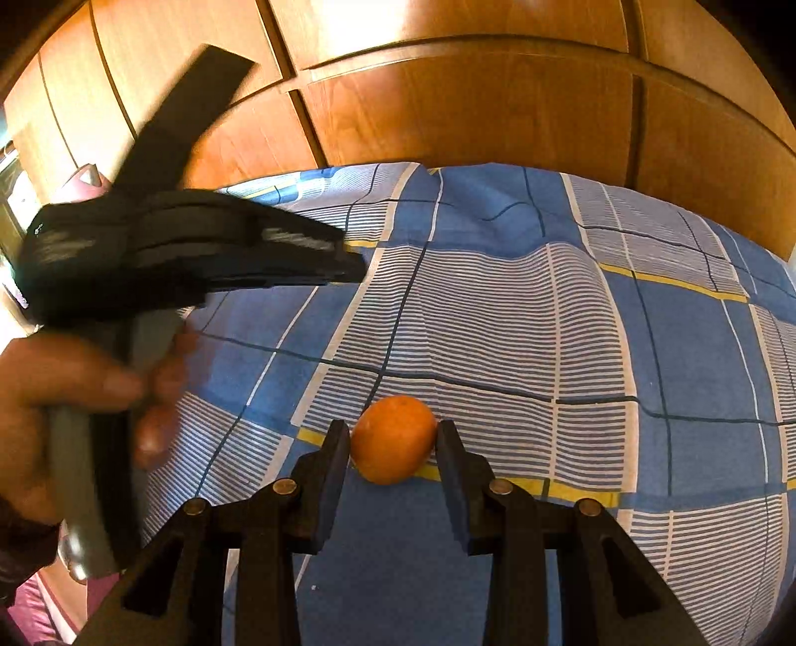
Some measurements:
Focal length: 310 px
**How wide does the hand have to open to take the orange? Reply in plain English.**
A grasp on the orange requires a jaw opening of about 3.9cm.

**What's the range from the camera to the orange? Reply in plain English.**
The estimated depth of the orange from the camera is 11.4cm.

